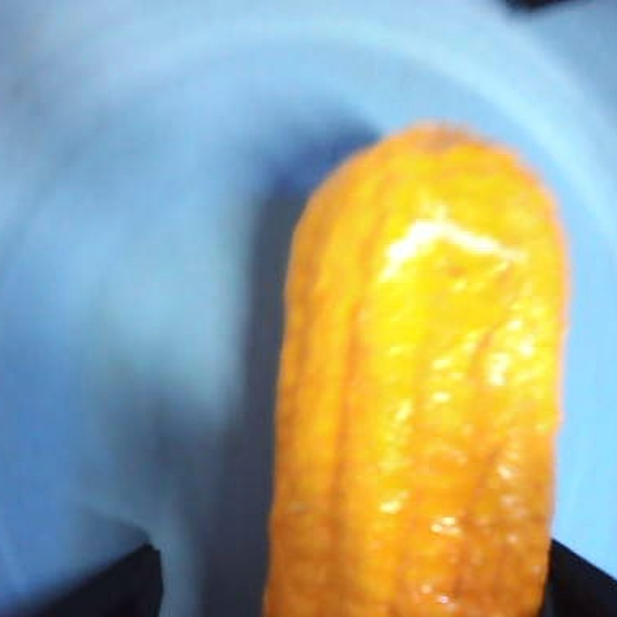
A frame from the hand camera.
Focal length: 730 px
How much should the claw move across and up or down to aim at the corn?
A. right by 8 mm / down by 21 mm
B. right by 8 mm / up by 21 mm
B.
